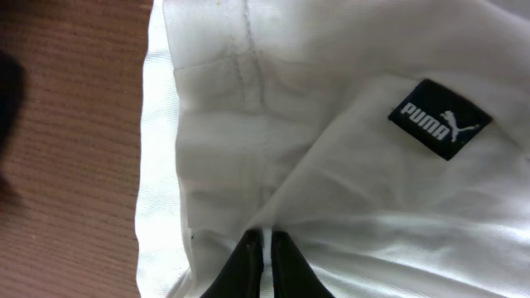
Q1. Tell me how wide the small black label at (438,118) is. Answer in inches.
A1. 0.9 inches

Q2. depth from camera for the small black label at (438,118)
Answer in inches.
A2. 3.2 inches

